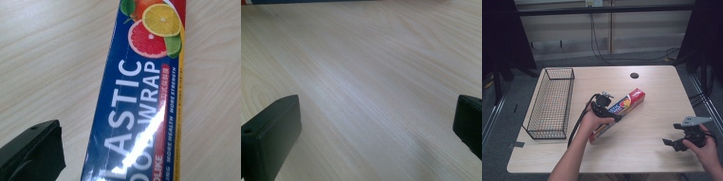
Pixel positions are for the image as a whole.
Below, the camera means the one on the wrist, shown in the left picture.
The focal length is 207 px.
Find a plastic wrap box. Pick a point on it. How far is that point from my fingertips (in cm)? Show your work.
Where the fingertips would meet: at (158, 127), depth ~ 11.4 cm
Plastic wrap box: at (138, 123), depth ~ 11.1 cm
Forward = object depth - fingertip depth = 11.1 - 11.4 = -0.3 cm
Right of the fingertips ~ -1.0 cm
Down from the fingertips ~ -0.2 cm
Distance = sqrt(forward**2 + right**2 + down**2) = sqrt((-0.3)**2 + (-1.0)**2 + (-0.2)**2) = 1.1 cm
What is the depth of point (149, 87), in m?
0.120
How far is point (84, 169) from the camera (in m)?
0.099
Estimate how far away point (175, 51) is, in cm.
13.3
